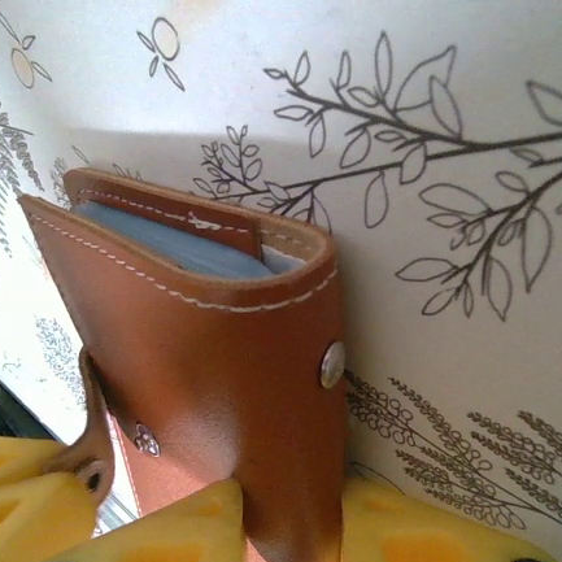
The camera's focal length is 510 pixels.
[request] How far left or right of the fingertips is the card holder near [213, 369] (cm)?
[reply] Left: 1.1 cm.
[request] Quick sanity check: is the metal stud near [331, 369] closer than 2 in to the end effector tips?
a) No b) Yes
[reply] b)
